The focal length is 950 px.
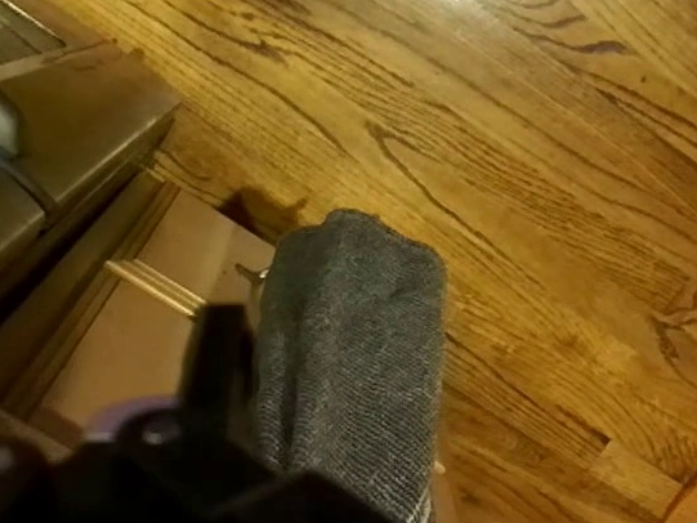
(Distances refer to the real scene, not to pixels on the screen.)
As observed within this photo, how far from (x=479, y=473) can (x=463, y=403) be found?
106mm

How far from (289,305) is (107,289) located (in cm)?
14.6

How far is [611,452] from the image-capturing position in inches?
49.56

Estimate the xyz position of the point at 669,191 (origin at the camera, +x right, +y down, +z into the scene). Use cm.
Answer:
(38.9, -8.5, 115.6)

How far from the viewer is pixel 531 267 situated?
118.4cm

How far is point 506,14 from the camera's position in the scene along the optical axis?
1.096m

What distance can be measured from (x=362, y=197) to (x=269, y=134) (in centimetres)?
13.6

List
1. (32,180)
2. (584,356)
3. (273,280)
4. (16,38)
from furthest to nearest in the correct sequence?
(584,356), (16,38), (273,280), (32,180)

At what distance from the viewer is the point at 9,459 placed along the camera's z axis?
0.352ft

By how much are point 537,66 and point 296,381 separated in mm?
724

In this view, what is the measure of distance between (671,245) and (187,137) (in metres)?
0.608

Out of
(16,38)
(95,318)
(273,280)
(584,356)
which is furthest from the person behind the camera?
(584,356)

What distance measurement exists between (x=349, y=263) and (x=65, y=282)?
8.26 inches

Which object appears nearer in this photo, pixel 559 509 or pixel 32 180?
pixel 32 180

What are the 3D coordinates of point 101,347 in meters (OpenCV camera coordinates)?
(-0.158, 0.055, 0.601)

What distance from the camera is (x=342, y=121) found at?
3.699 ft

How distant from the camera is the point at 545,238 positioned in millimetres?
1173

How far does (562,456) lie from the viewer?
1260 mm

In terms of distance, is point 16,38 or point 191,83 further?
point 191,83

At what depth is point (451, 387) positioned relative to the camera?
4.034 feet

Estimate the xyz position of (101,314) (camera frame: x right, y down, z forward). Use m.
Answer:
(-0.169, 0.037, 0.642)

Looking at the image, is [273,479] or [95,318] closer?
[273,479]

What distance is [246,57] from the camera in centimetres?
110.5
